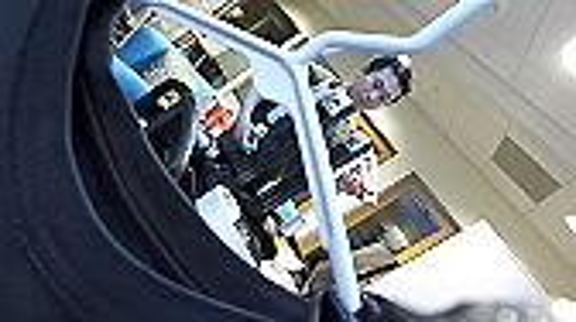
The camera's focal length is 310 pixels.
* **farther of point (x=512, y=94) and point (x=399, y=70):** point (x=512, y=94)
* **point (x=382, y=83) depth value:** 113.7 cm
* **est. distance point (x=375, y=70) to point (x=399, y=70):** 8.5 cm
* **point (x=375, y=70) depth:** 114.7 cm
